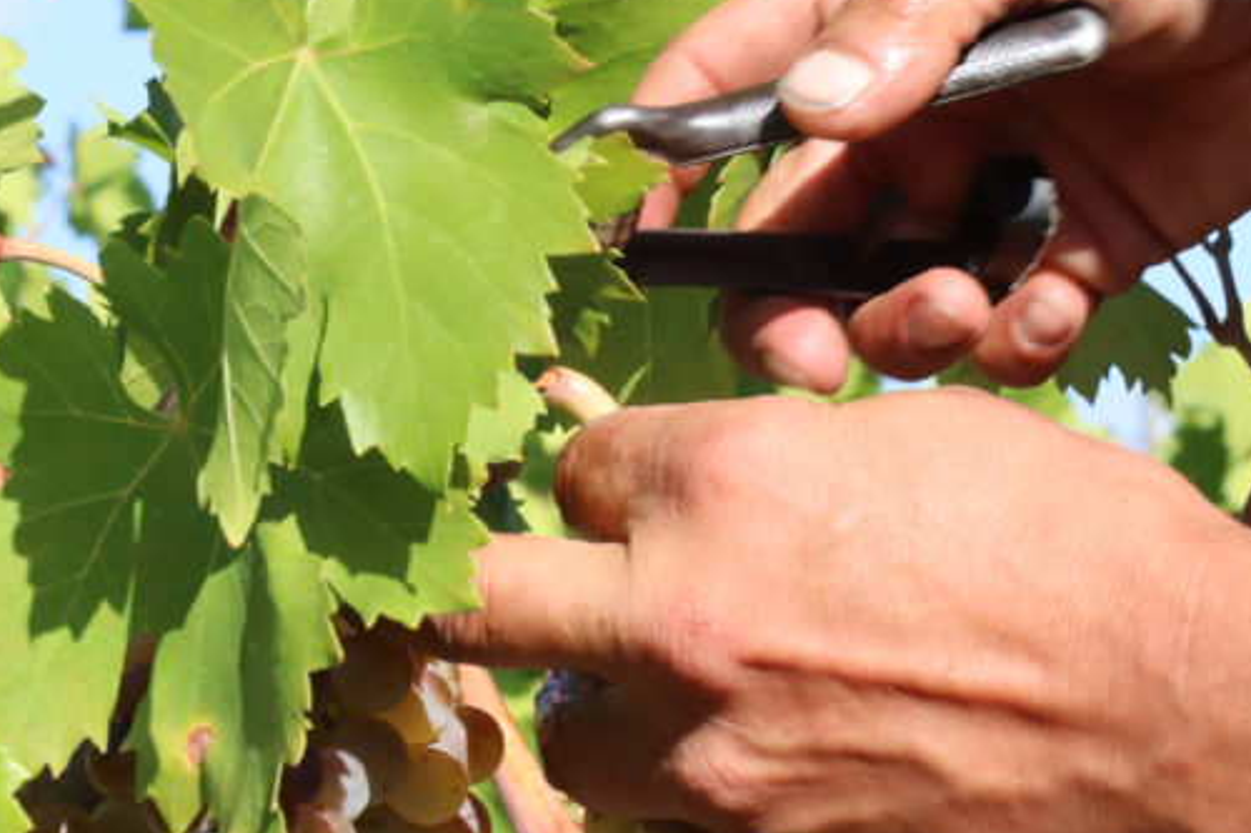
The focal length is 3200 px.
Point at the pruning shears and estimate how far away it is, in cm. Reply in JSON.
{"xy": [859, 256], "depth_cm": 76.7}
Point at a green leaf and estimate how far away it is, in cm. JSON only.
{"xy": [371, 131], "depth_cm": 57.0}
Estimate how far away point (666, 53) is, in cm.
74.6
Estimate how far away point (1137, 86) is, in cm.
81.0
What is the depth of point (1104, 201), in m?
0.814
